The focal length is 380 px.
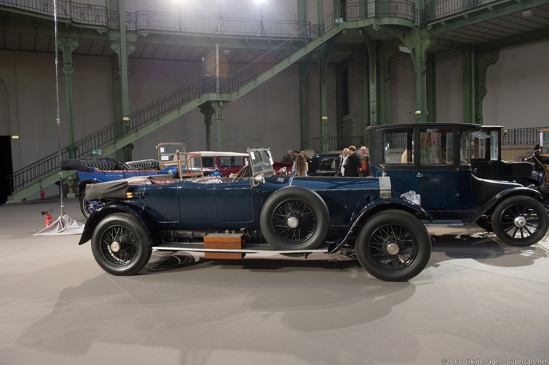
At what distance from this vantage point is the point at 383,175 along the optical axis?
4.88m

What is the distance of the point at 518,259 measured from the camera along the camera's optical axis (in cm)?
518

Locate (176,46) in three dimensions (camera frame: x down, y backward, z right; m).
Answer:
(-6.68, -18.44, -4.79)

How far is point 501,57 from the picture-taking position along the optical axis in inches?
766

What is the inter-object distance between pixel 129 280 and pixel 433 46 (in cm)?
1929

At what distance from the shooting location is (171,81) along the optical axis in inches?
821

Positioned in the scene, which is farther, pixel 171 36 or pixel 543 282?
pixel 171 36

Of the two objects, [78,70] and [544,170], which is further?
[78,70]

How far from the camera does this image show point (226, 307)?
371cm

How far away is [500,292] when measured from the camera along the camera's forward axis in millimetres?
3916

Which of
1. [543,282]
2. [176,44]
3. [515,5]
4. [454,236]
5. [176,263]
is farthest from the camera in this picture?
[176,44]

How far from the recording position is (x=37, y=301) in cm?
402

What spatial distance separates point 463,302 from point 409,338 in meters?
1.07

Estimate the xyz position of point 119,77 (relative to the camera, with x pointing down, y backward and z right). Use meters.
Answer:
(-5.41, -19.36, -7.95)

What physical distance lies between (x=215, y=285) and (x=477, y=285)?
294 cm

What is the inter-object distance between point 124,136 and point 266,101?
30.5 ft

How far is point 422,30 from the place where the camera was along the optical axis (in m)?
17.7

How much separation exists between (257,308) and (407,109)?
787 inches

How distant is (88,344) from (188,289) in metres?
1.35

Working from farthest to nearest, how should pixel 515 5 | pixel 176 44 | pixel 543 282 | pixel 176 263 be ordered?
pixel 176 44
pixel 515 5
pixel 176 263
pixel 543 282

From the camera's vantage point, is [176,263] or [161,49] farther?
[161,49]

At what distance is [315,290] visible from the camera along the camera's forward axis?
4113 millimetres

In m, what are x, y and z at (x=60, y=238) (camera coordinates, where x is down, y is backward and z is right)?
(1.10, -7.39, -4.20)
